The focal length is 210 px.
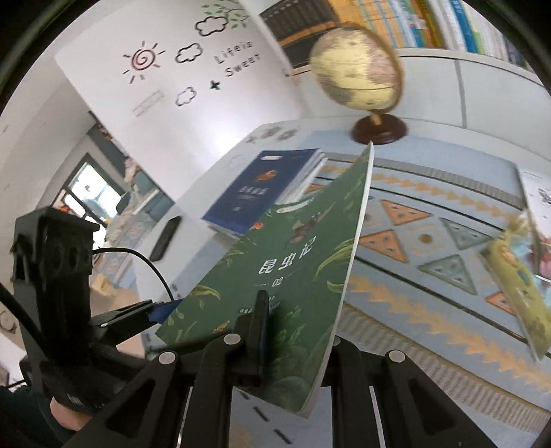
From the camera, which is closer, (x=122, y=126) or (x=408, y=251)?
(x=408, y=251)

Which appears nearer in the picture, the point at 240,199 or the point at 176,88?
the point at 240,199

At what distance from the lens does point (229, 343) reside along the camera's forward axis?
7.8 centimetres

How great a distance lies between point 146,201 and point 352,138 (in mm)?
1576

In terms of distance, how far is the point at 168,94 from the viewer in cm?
109.1

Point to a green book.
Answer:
(293, 269)

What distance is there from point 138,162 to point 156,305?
4.837 ft

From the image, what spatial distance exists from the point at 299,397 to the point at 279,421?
172mm

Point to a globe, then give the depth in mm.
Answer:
[358,69], 237 mm

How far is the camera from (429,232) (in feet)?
0.73

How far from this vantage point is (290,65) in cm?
48.2

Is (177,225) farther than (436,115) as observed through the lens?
Yes

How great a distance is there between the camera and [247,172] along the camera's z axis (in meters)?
0.44

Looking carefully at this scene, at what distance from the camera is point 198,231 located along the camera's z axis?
0.50 meters

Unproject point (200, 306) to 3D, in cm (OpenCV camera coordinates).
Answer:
(-6.6, 5.3, 16.8)

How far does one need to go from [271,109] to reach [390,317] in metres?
1.98

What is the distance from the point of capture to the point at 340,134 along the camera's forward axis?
0.46 m

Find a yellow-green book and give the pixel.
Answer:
(517, 293)

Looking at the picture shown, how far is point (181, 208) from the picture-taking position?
658 mm

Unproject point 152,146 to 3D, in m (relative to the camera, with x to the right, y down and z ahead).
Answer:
(-0.887, -0.687, 1.195)

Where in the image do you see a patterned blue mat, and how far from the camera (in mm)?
(430, 241), 215 mm

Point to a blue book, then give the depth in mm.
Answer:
[262,193], 365 mm
